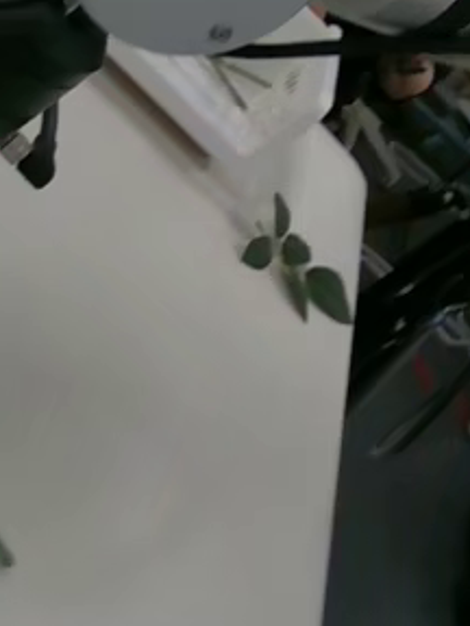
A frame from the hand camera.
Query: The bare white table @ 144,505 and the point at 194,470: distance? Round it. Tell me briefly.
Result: Roughly 2 inches in a straight line.
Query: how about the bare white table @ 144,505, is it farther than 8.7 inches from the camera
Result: Yes.
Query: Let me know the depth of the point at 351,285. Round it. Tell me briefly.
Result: 34 inches from the camera.
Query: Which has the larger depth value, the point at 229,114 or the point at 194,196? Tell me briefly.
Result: That would be the point at 229,114.
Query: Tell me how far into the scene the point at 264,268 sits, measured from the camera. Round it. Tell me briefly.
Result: Somewhere near 29 inches.
